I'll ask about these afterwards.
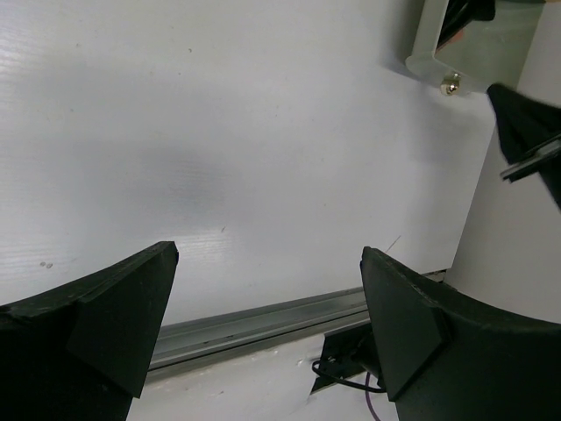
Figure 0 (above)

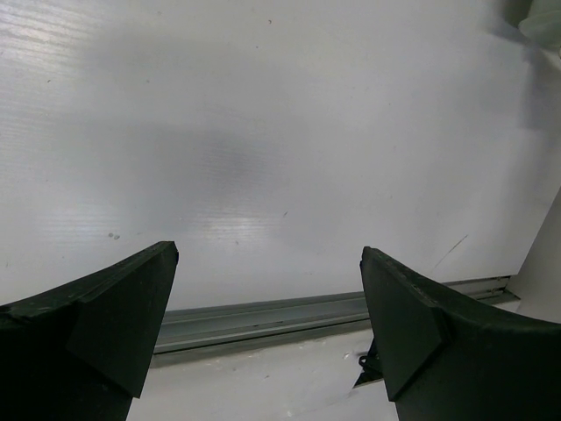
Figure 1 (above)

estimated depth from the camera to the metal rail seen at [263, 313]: 413 millimetres.
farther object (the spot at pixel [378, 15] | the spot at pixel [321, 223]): The spot at pixel [321, 223].
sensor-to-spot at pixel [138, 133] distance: 271 millimetres.
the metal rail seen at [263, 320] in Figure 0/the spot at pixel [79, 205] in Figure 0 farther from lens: The metal rail seen at [263, 320] in Figure 0.
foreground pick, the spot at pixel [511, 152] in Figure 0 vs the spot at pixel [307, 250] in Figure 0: The spot at pixel [511, 152] in Figure 0.
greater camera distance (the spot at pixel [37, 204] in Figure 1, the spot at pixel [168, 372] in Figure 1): The spot at pixel [168, 372] in Figure 1.
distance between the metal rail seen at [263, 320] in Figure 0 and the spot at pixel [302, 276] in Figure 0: 81 millimetres.
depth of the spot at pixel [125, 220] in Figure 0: 315 millimetres.
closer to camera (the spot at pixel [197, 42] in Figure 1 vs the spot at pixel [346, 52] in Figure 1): The spot at pixel [197, 42] in Figure 1.
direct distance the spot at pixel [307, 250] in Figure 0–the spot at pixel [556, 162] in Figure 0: 286 millimetres.
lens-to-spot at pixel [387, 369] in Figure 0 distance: 112 millimetres.
